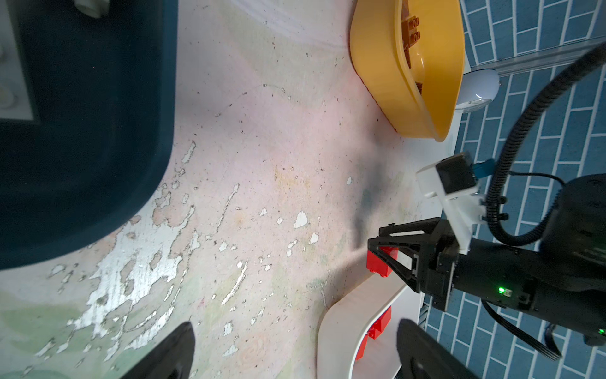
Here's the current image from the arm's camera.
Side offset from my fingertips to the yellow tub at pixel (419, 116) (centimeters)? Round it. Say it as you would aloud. Seventeen centimetres to the right
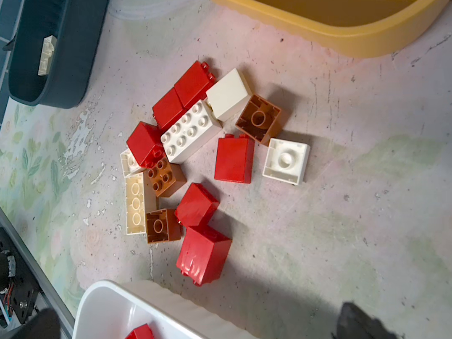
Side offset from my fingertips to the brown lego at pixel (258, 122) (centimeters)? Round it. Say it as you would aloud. Six centimetres to the right
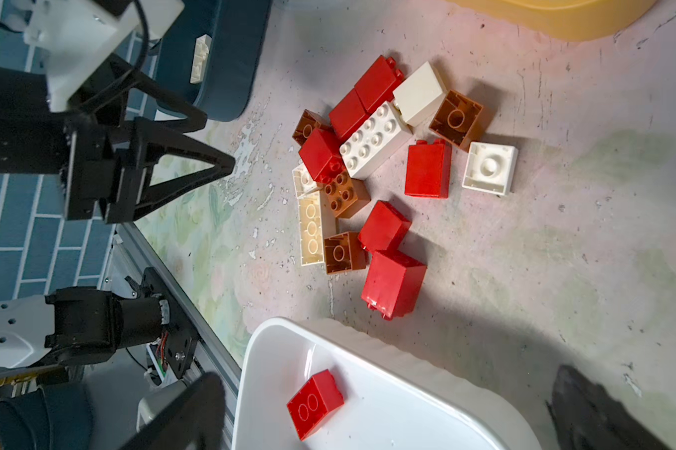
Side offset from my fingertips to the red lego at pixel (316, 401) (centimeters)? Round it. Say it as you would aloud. Six centimetres to the left
